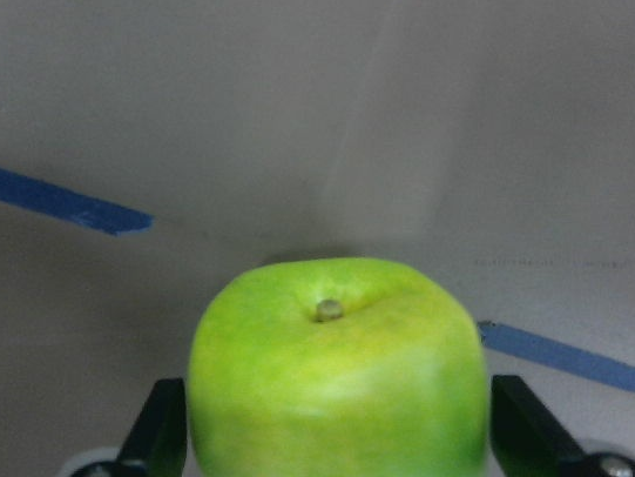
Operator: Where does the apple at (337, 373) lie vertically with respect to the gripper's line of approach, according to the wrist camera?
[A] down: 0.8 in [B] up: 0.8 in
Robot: B
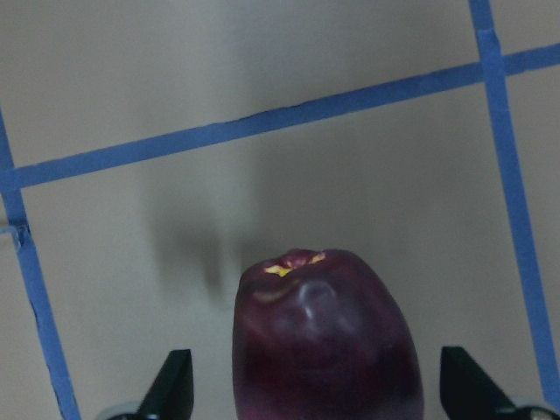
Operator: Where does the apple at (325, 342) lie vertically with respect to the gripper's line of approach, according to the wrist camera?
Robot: up: 0.4 in
